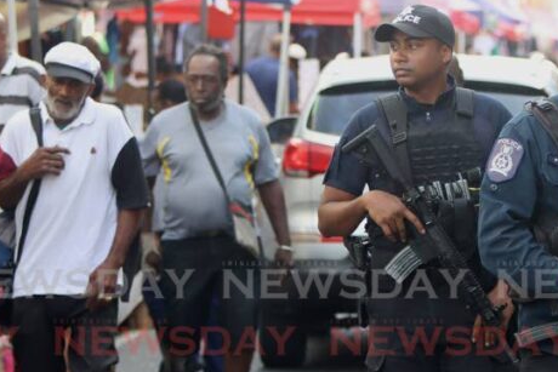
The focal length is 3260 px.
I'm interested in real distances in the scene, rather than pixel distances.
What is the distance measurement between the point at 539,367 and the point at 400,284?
1104mm

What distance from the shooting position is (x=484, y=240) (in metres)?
9.33

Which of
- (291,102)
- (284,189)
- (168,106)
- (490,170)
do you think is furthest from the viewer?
(291,102)

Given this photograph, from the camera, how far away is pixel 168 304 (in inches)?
656

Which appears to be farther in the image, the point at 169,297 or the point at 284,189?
the point at 284,189

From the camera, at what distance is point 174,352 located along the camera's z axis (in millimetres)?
16631

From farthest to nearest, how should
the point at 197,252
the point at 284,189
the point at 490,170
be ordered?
1. the point at 284,189
2. the point at 197,252
3. the point at 490,170

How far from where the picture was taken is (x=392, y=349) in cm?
1049

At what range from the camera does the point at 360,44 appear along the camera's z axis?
3950cm

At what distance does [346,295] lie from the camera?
19.5 m

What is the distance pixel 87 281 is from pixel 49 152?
0.54 meters

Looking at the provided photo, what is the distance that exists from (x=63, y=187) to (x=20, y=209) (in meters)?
0.26

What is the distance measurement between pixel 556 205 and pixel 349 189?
1343mm

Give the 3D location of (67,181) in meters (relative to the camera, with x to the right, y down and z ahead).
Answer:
(-0.86, -0.02, 13.27)

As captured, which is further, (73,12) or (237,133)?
(73,12)

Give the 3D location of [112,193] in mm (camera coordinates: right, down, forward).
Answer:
(-686, 30, 13467)

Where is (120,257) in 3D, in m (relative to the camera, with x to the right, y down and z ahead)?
(-0.64, 0.29, 13.29)

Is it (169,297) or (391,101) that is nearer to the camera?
(391,101)

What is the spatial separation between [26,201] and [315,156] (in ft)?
20.4

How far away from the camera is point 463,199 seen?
34.2 feet

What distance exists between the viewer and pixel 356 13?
125 ft

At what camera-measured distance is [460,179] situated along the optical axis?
10.5 meters

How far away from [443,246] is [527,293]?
1.03 metres
